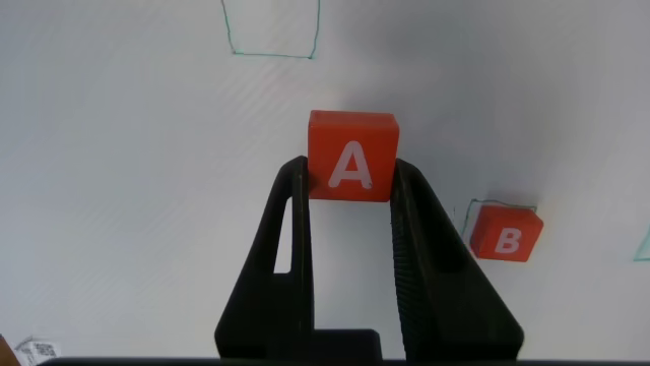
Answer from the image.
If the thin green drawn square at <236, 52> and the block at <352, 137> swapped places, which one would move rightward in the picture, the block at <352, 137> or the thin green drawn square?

The thin green drawn square

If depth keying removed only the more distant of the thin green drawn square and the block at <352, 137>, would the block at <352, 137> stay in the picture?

Yes

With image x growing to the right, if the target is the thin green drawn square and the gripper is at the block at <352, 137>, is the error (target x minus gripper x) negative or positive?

Negative

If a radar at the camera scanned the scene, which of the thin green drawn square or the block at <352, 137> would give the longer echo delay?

The thin green drawn square

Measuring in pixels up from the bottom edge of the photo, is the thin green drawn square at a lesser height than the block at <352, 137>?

No

